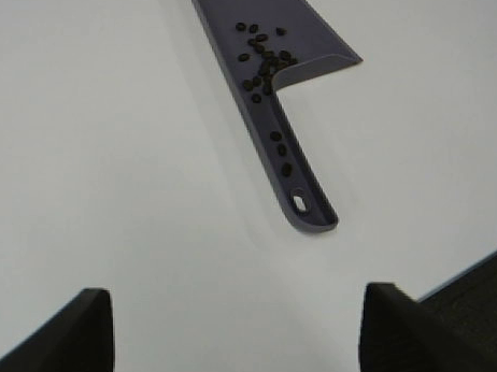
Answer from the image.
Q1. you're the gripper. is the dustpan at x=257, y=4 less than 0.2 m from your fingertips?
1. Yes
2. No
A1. 2

